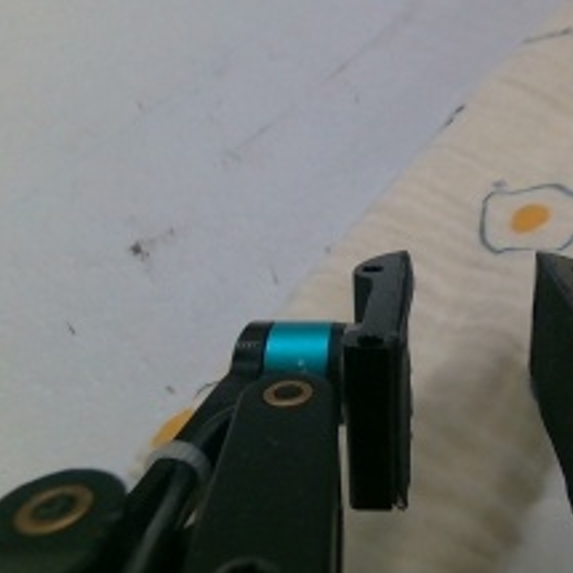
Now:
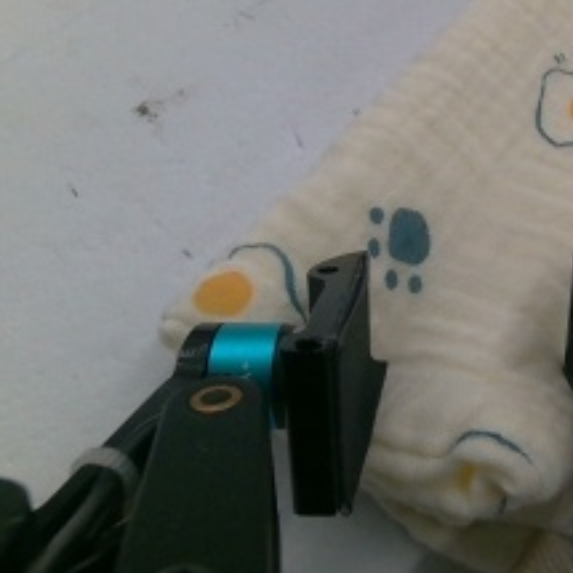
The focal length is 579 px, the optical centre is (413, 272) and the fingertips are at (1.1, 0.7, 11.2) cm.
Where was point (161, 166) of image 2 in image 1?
[150, 304]
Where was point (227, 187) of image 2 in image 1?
[209, 325]
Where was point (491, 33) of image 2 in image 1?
[432, 177]
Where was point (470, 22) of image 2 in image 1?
[413, 173]
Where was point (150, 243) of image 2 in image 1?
[137, 380]
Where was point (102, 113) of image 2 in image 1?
[100, 252]
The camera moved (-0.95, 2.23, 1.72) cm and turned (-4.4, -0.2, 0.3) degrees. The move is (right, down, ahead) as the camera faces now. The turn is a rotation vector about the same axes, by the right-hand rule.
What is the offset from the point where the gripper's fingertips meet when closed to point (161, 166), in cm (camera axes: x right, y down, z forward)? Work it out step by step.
Match in image 1: (150, 304)
Lens distortion: small
Corrected for the turn = (150, 304) rotated by (4.4, 0.2, -0.3) degrees = (153, 261)
Parallax in y = 261 - 166 = 95 px
Pixels from centre = 261 - 272 = -11 px
Depth = (focal length × move down - pixels from centre × move ahead) / parallax = (579 × 2.23 - (-11) × 1.72) / 95 = (1291.17 - (-18.92)) / 95 = 1310.09 / 95 = 13.8 cm
Right of the camera = (x - centre x) × depth / focal length = (161 - 413) × 13.8 / 579 = -6.0 cm
Down from the camera = (y - centre y) × depth / focal length = (166 - 272) × 13.8 / 579 = -2.5 cm
From the fingertips = (right, down, depth) - fingertips = (-6.0, -2.5, 13.8) - (1.1, 0.7, 11.2) = (-7.1, -3.2, 2.6) cm
Between the fingers? no
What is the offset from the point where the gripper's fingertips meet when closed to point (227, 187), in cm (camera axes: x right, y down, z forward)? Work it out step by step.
Match in image 1: (209, 325)
Lens distortion: small
Corrected for the turn = (209, 325) rotated by (4.4, 0.2, -0.3) degrees = (212, 281)
Parallax in y = 281 - 187 = 94 px
Pixels from centre = 281 - 272 = 9 px
Depth = (focal length × move down - pixels from centre × move ahead) / parallax = (579 × 2.23 - 9 × 1.72) / 94 = (1291.17 - 15.48) / 94 = 1275.69 / 94 = 13.6 cm
Right of the camera = (x - centre x) × depth / focal length = (227 - 413) × 13.6 / 579 = -4.4 cm
Down from the camera = (y - centre y) × depth / focal length = (187 - 272) × 13.6 / 579 = -2.0 cm
From the fingertips = (right, down, depth) - fingertips = (-4.4, -2.0, 13.6) - (1.1, 0.7, 11.2) = (-5.5, -2.7, 2.4) cm
Between the fingers? no
